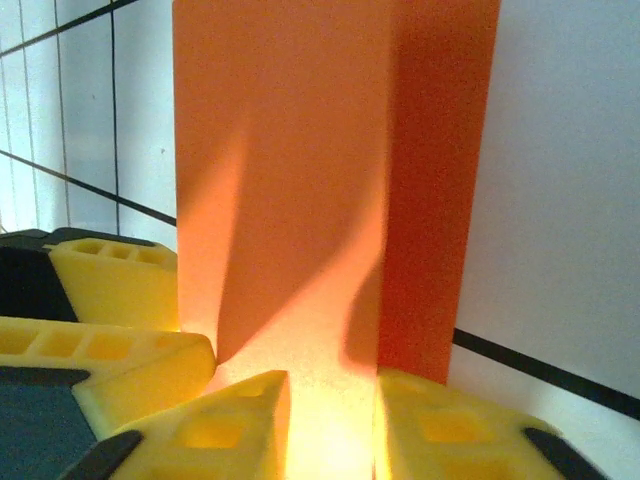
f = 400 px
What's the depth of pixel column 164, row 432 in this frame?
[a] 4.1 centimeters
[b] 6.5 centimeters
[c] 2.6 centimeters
b
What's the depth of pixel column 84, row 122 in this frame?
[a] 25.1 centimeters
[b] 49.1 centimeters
a
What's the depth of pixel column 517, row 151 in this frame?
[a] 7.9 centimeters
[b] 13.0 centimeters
a
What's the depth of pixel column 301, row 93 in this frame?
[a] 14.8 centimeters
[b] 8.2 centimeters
b
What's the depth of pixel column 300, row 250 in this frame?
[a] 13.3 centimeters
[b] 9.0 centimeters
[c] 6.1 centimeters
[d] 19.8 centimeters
b
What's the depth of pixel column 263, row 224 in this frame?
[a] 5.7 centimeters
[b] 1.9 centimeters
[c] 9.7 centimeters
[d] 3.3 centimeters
c
